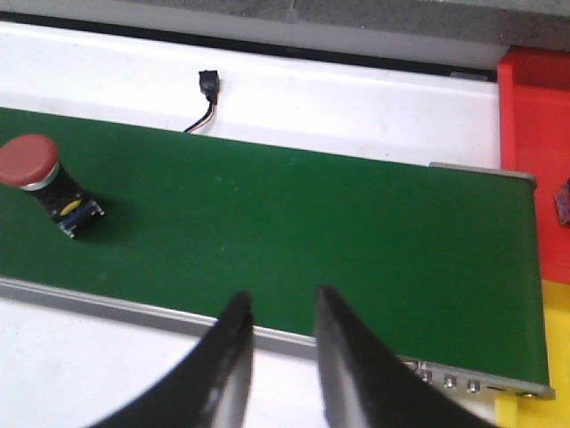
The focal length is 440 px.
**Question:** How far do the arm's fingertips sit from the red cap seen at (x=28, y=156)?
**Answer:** 22.5 cm

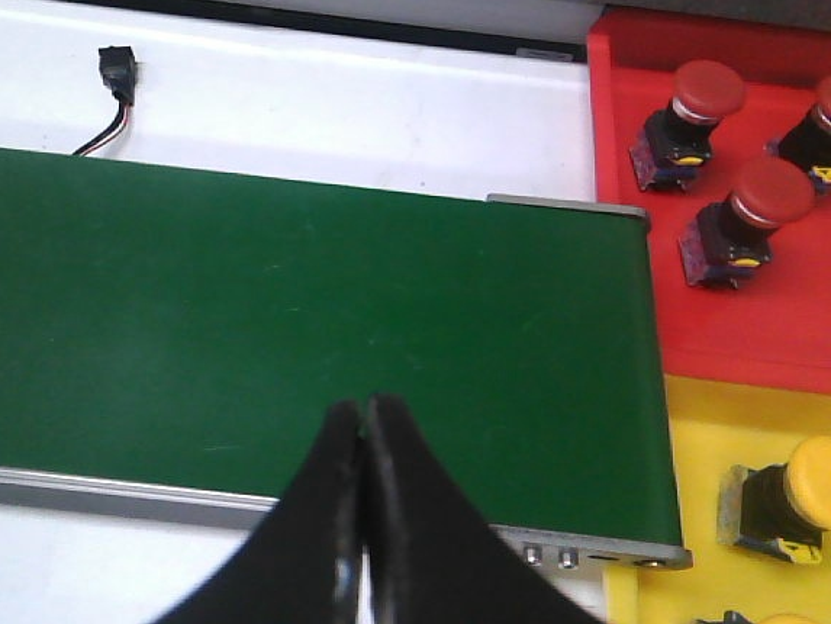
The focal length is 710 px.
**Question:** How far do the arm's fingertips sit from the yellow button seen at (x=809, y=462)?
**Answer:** 24.0 cm

